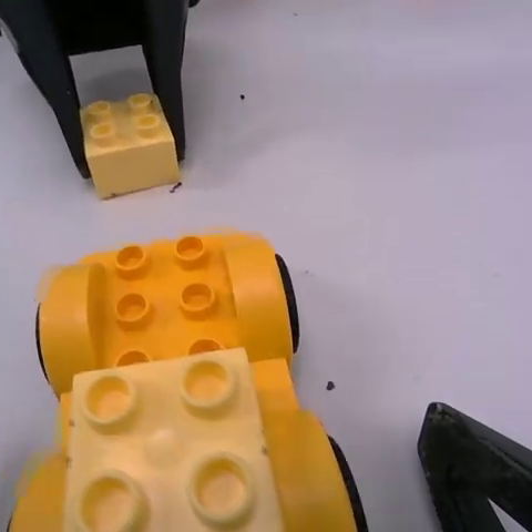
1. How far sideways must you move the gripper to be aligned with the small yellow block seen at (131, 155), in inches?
1.1 inches to the left.
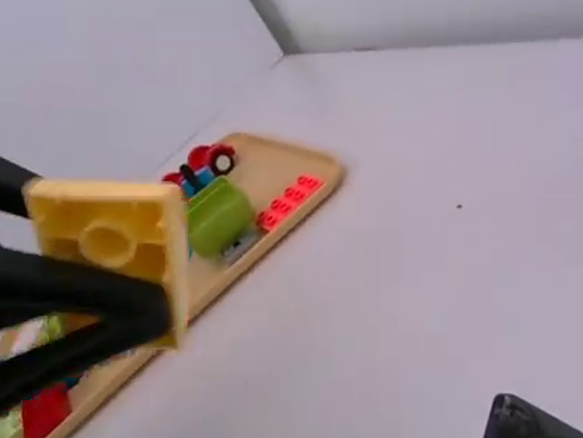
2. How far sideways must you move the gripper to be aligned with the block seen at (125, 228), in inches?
0.9 inches to the left.
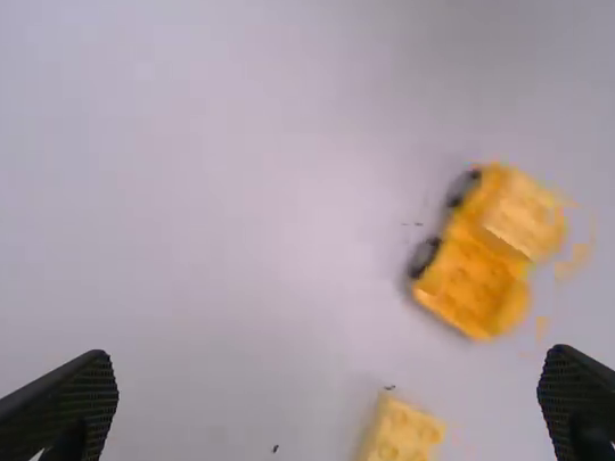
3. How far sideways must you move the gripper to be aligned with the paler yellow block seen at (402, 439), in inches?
1.4 inches to the right.
